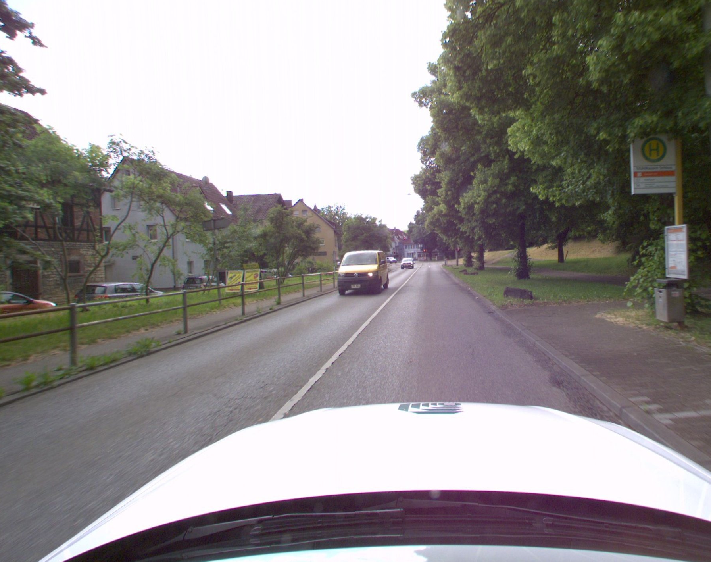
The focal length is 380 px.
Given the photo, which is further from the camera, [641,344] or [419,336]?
[419,336]

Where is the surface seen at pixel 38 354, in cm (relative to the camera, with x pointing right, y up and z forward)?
(-513, -116, 754)

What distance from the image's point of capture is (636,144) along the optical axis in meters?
5.70

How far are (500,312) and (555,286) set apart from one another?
583cm

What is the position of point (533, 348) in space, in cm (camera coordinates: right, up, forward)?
(298, -113, 609)

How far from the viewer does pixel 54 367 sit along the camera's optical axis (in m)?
6.72

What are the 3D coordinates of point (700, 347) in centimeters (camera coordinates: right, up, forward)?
(487, -96, 474)

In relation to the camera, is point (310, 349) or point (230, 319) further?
point (230, 319)

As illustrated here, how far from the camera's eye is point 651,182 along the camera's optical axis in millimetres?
5677

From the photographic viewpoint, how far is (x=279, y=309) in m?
13.1

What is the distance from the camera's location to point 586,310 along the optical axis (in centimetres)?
856

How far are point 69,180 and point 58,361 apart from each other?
690cm

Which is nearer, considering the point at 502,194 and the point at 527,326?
the point at 527,326

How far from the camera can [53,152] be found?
11.5 m

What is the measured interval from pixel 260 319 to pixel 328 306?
8.74ft

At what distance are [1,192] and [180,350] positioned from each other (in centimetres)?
445

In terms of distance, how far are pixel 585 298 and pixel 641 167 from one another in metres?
5.51

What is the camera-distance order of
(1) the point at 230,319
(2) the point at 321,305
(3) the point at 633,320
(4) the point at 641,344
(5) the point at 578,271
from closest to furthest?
(4) the point at 641,344 → (3) the point at 633,320 → (1) the point at 230,319 → (2) the point at 321,305 → (5) the point at 578,271

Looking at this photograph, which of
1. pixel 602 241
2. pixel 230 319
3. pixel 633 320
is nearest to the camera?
pixel 633 320

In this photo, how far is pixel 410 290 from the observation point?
18.0 m

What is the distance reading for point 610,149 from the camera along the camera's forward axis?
18.9 ft

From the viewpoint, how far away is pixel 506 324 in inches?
327

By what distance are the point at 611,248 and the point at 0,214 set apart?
56.8m
